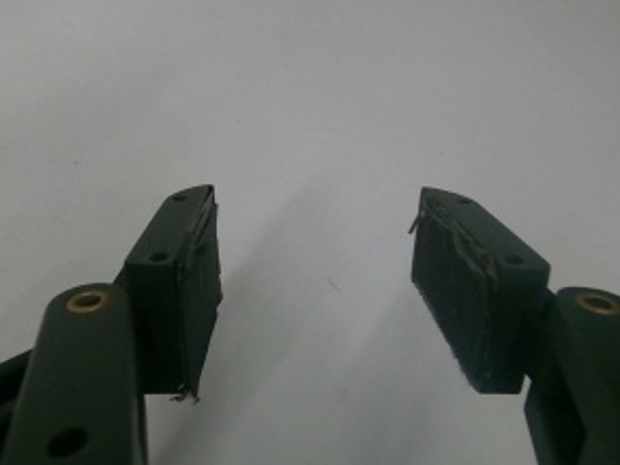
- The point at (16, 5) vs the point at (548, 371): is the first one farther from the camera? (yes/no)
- yes
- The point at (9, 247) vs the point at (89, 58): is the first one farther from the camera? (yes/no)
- no
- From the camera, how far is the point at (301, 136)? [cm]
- ~15.9 cm
